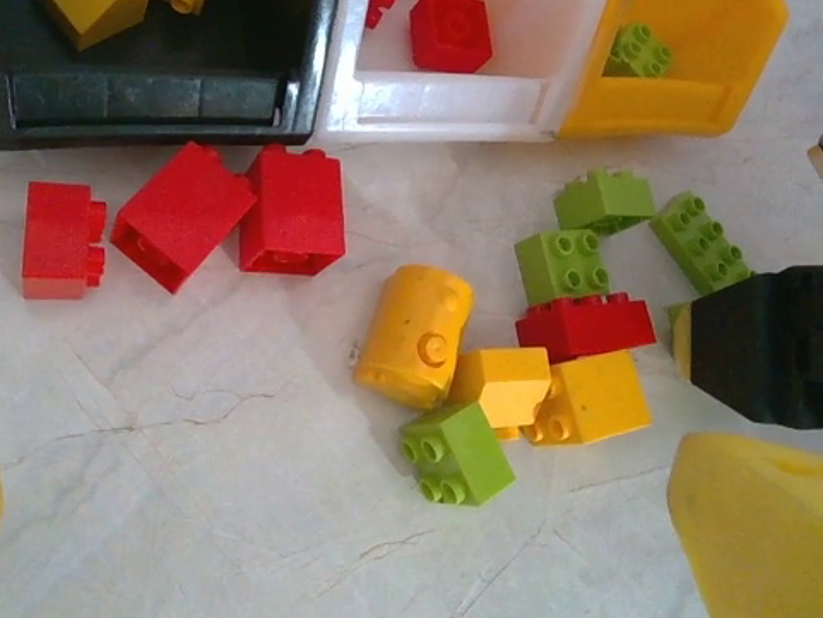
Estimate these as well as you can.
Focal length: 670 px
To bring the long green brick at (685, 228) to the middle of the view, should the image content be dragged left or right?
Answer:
left
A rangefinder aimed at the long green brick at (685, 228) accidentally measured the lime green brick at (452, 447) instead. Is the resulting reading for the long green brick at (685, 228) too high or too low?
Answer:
too low
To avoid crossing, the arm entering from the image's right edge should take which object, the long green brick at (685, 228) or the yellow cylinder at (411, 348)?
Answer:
the long green brick
